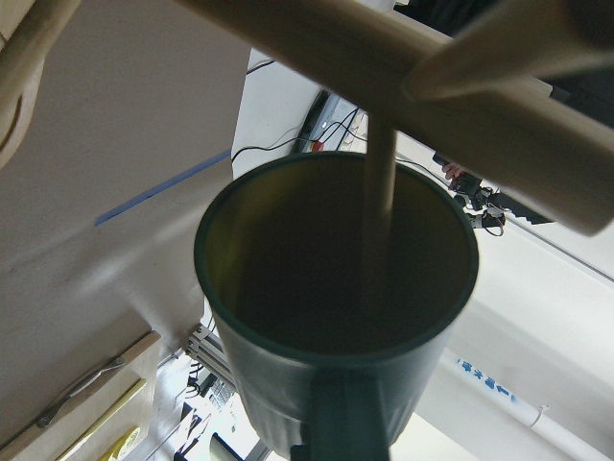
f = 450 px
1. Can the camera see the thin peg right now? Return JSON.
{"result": true}
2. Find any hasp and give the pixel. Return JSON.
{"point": null}
